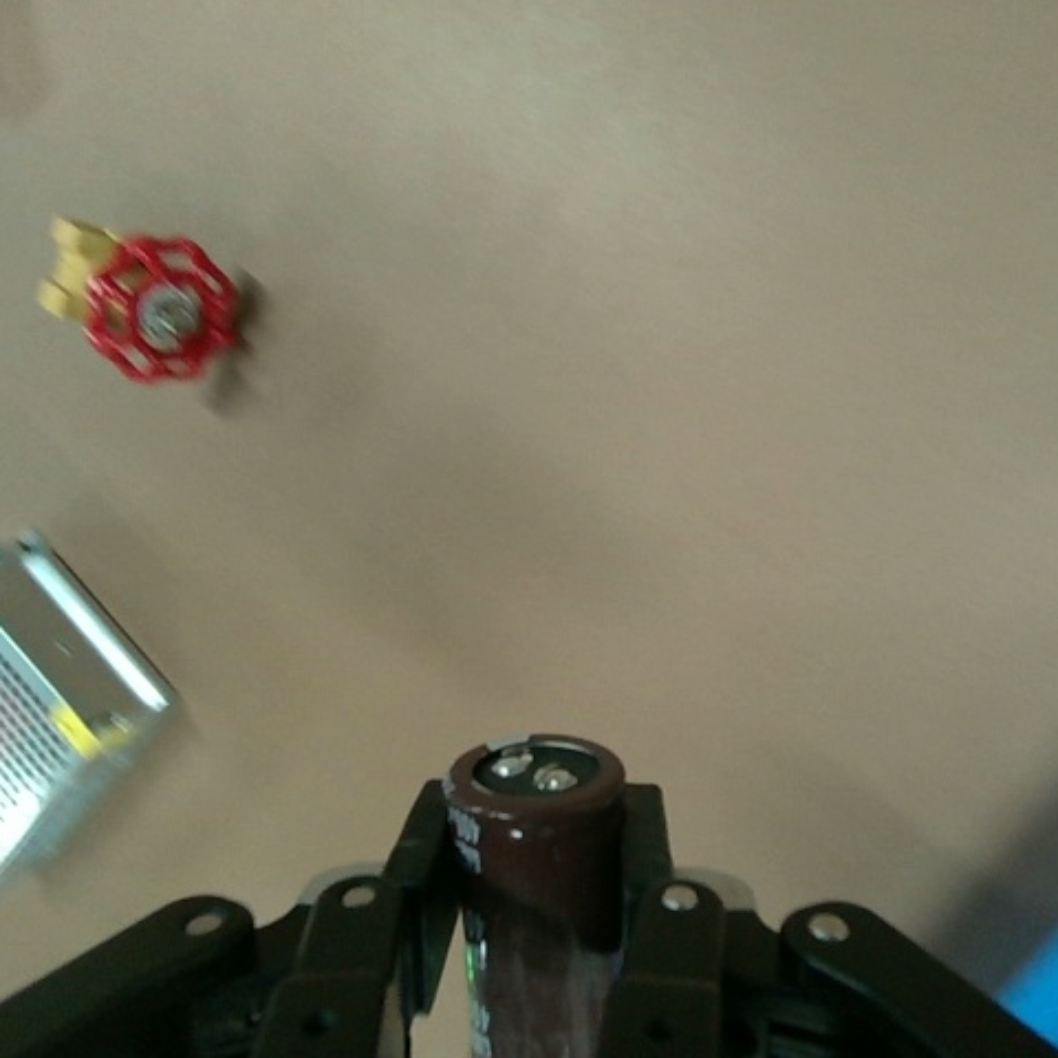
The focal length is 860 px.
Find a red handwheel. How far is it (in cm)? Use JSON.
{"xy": [162, 309], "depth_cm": 28.5}
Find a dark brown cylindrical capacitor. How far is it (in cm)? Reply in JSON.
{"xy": [534, 799], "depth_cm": 13.6}
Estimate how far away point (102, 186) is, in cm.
32.4
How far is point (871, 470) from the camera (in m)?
0.26
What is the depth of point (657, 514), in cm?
28.3
